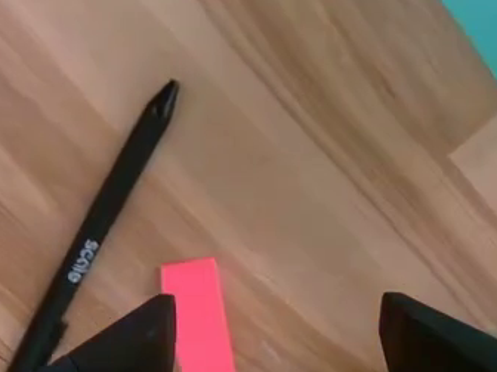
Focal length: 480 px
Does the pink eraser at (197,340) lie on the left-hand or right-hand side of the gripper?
To grasp the pink eraser at (197,340), the jaws have to slide left.
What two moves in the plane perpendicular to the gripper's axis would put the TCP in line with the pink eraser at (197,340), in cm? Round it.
To center the pink eraser at (197,340) on the tool axis, the gripper moves 3 cm to the left and 5 cm down.
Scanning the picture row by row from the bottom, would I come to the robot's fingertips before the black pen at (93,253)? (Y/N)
Y.
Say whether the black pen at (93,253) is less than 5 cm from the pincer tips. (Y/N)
N
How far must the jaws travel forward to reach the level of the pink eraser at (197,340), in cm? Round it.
The axial distance from the jaws to the pink eraser at (197,340) is 7 cm.
